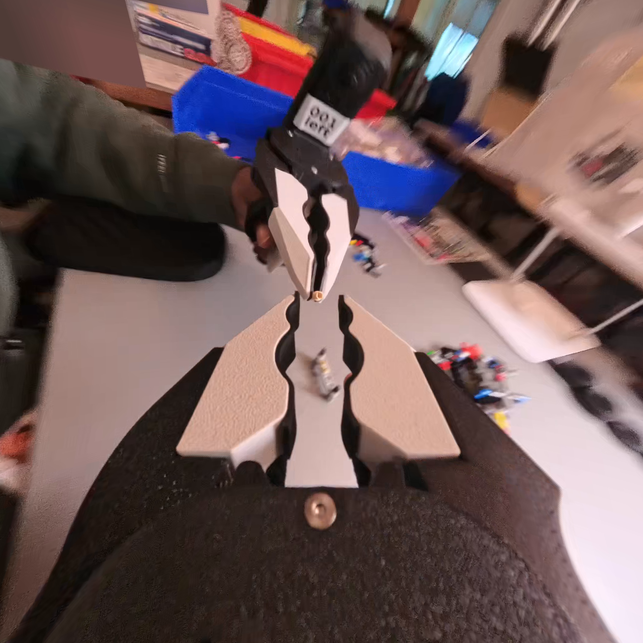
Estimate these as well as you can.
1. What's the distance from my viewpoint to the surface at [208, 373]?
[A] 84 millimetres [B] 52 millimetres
[A]
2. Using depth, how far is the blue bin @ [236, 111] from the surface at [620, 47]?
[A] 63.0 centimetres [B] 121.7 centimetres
[A]
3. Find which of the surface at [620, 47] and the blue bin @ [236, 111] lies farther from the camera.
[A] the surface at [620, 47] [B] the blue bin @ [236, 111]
[B]
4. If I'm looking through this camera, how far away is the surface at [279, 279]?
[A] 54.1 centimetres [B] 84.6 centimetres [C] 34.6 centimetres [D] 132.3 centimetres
[C]
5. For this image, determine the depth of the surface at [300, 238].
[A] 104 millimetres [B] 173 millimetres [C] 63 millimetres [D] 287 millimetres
[B]
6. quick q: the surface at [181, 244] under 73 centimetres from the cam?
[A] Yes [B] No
[A]
